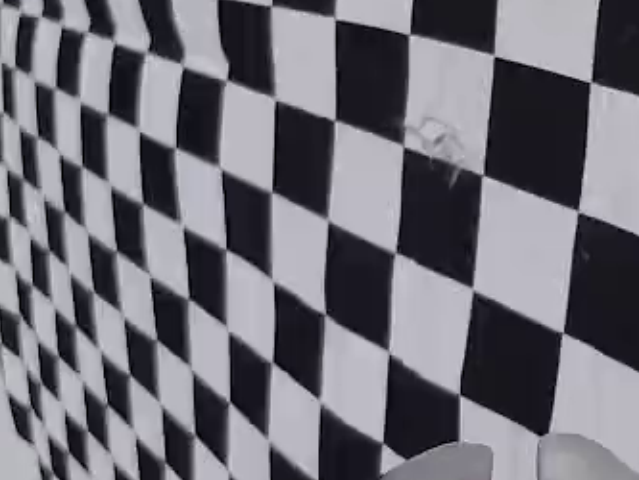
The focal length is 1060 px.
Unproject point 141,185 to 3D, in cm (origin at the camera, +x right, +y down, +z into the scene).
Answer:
(-4.8, -1.5, 27.9)

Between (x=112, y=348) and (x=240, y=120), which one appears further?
(x=112, y=348)

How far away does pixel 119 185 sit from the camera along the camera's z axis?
292 mm

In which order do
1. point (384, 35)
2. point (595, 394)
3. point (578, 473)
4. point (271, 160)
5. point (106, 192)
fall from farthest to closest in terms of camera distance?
point (106, 192) > point (271, 160) > point (384, 35) > point (595, 394) > point (578, 473)

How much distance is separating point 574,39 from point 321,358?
0.319 feet

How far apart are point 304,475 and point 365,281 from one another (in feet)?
0.192

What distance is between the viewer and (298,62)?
208 millimetres

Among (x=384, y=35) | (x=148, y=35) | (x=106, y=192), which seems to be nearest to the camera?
(x=384, y=35)

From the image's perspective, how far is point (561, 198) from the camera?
0.159 m

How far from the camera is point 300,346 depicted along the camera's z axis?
0.749ft

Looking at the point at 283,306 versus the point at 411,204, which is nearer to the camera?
the point at 411,204

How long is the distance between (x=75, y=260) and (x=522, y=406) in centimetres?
20.1

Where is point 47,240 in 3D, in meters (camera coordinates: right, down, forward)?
(-0.097, 0.000, 0.359)

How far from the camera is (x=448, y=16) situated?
0.171m

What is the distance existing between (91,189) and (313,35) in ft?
0.426

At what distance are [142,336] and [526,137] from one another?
6.72 inches

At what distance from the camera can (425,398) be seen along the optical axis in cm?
19.5

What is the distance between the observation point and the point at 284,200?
222 millimetres

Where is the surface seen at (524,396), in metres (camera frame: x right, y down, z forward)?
(0.034, 0.026, 0.174)

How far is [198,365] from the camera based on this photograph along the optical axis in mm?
276

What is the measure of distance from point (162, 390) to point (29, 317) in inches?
4.65

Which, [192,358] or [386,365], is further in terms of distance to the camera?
[192,358]

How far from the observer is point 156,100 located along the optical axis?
263 mm
